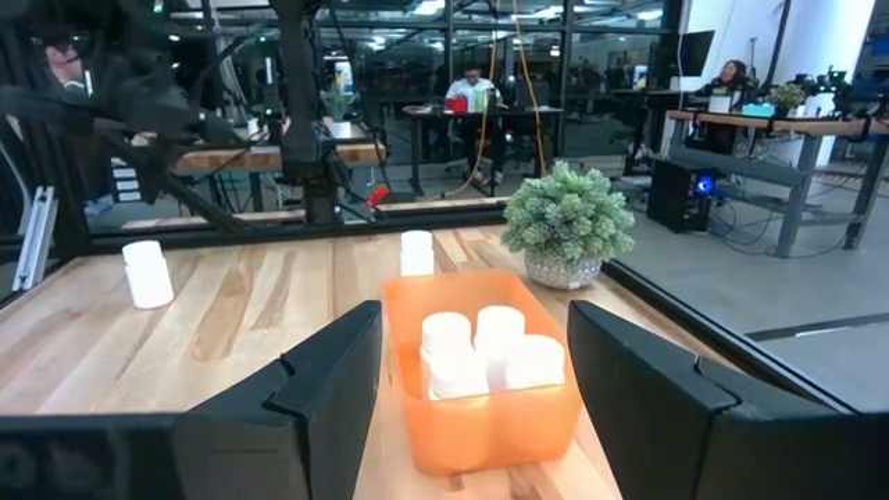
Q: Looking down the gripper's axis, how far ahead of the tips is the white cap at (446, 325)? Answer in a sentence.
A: Along the gripper's pointing direction, the white cap at (446, 325) lies ahead of the fingertips by 0.20 metres.
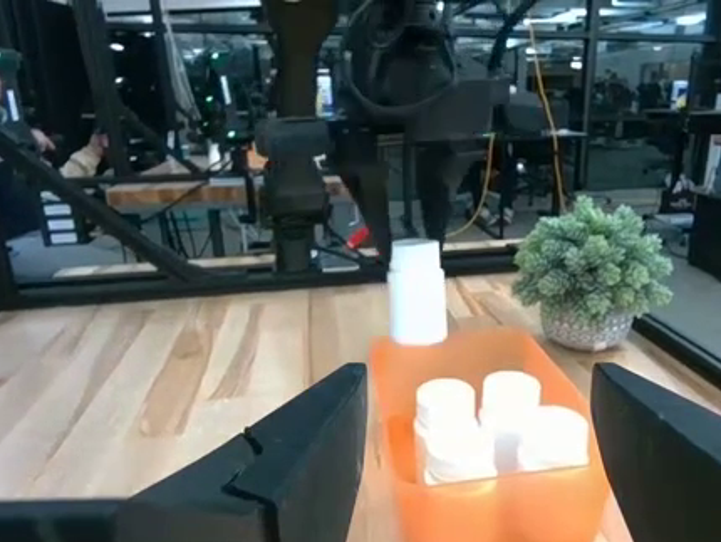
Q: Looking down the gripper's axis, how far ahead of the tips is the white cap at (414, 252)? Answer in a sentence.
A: Along the gripper's pointing direction, the white cap at (414, 252) lies ahead of the fingertips by 0.26 metres.
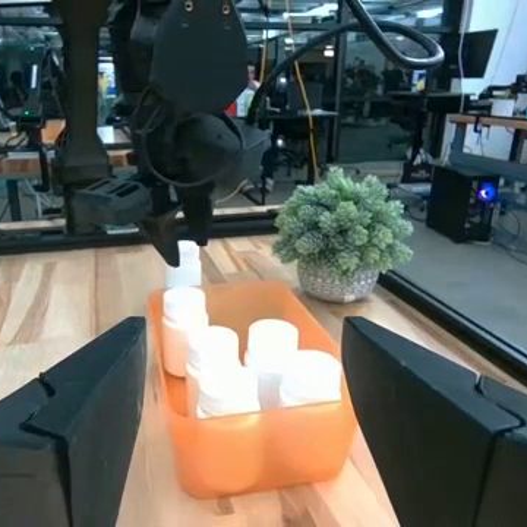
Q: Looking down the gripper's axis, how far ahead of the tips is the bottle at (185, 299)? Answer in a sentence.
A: Along the gripper's pointing direction, the bottle at (185, 299) lies ahead of the fingertips by 0.27 metres.
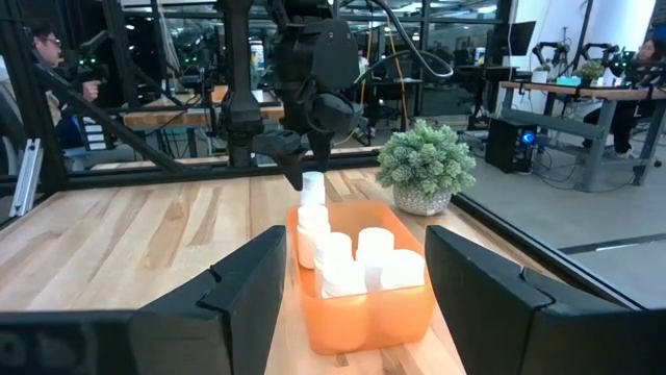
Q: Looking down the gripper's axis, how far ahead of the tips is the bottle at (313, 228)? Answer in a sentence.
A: Along the gripper's pointing direction, the bottle at (313, 228) lies ahead of the fingertips by 0.26 metres.
